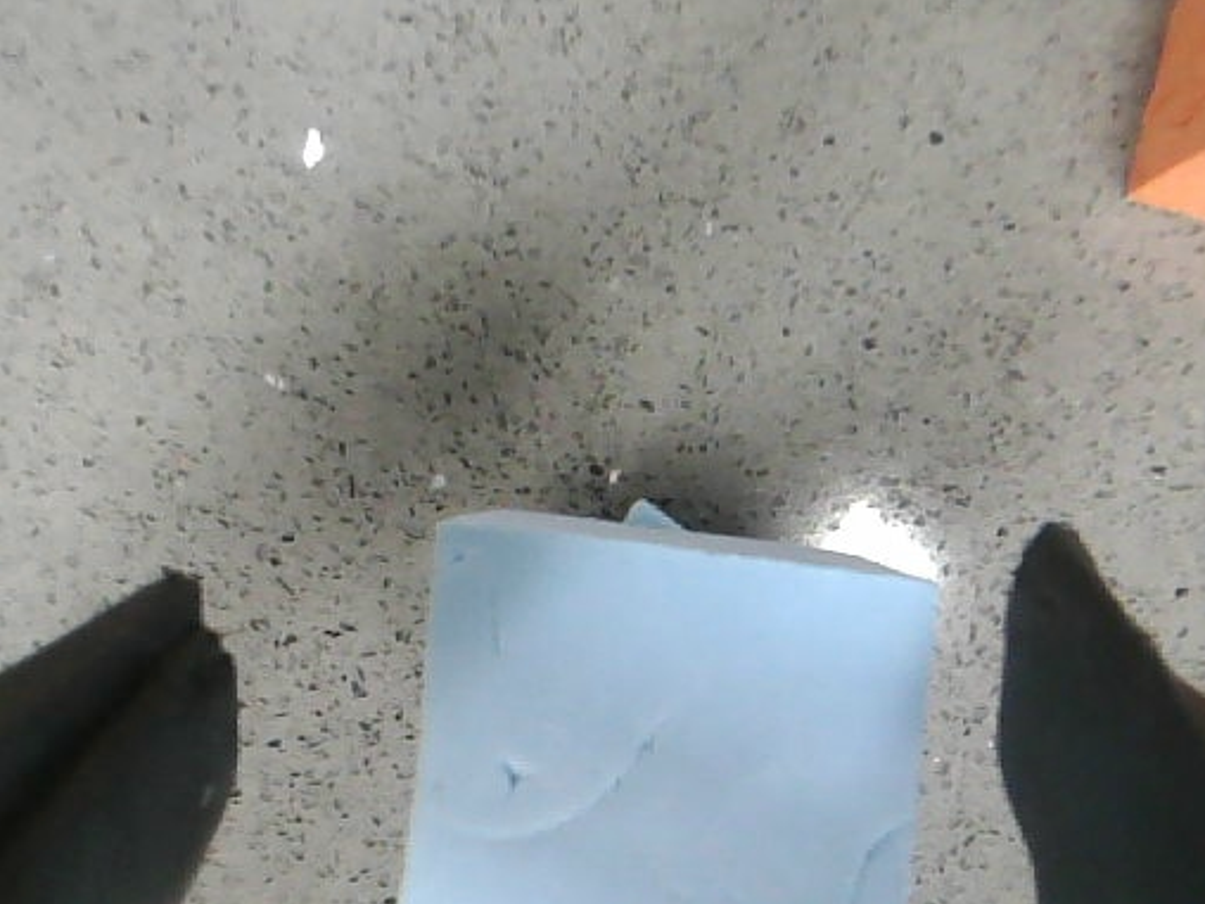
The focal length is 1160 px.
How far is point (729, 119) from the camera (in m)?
0.258
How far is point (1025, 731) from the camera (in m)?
0.105
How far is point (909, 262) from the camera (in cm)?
25.5
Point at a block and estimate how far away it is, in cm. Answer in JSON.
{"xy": [667, 807], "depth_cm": 13.1}
